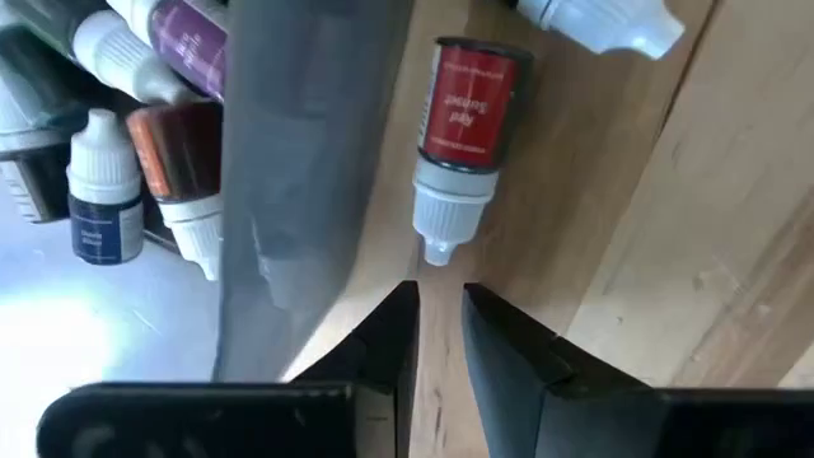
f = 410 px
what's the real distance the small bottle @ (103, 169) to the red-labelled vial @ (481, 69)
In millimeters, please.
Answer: ~111 mm
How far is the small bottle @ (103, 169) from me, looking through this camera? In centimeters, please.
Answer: ~11.7 cm
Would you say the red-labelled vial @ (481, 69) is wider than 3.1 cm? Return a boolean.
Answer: false
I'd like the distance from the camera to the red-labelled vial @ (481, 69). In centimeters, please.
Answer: ~7.2 cm
